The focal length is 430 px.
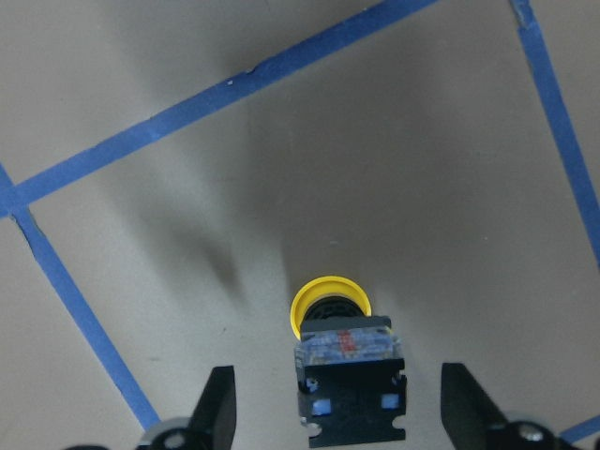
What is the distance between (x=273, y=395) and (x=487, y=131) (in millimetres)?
166

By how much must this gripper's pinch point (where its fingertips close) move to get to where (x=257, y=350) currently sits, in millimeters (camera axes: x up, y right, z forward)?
(-4, -35, 56)

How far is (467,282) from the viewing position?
21.5 centimetres

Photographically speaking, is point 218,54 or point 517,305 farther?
point 517,305

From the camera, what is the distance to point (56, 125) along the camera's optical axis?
7.54 inches

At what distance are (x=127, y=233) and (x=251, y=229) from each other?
5.8cm

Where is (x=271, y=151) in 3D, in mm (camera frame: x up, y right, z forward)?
(33, -15, 199)

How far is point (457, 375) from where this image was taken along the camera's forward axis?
0.455 ft

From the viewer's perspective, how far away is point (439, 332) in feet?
0.72

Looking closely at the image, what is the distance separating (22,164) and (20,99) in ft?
0.09

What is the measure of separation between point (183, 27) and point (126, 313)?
5.30 inches

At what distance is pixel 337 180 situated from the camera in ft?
0.67

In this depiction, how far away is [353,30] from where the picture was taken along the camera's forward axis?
0.19m

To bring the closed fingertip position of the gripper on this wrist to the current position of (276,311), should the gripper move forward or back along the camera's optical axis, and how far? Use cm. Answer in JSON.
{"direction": "forward", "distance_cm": 5.3}

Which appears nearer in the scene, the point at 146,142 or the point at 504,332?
the point at 146,142

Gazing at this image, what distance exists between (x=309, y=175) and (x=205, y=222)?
0.175 feet

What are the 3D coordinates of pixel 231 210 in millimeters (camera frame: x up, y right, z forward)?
(7, -34, 203)

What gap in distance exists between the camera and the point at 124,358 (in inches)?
8.41

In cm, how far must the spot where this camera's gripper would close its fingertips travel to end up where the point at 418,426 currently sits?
9.8

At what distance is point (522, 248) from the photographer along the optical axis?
0.21 m

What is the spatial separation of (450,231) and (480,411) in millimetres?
106

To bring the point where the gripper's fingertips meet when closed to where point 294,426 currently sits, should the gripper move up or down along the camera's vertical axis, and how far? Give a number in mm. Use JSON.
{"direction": "down", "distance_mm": 47}

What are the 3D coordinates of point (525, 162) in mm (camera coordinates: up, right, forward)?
(29, 105, 205)

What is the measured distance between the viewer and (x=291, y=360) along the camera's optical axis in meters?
0.22
